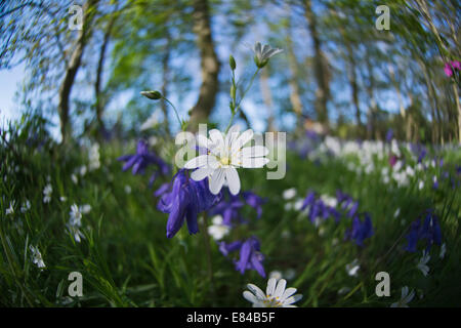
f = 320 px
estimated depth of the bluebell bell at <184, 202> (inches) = 3.8
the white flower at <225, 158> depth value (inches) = 3.9
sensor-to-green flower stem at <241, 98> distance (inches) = 4.1
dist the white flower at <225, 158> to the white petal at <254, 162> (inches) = 0.4
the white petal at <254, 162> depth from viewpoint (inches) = 3.7
